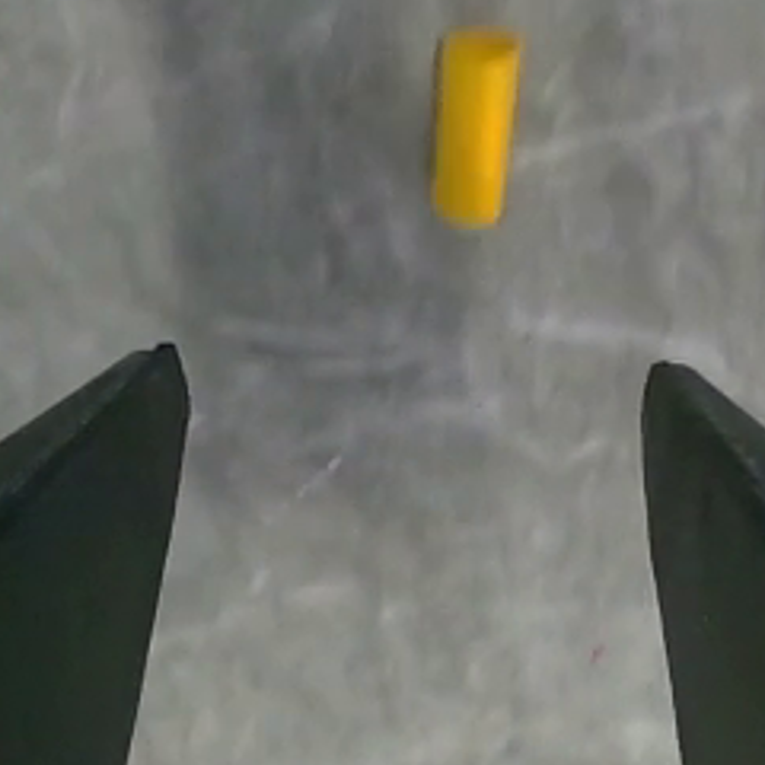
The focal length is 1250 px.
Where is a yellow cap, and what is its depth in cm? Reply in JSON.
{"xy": [479, 55], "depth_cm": 19.9}
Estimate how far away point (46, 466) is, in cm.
10.3
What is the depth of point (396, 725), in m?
0.274
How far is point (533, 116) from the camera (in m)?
0.214
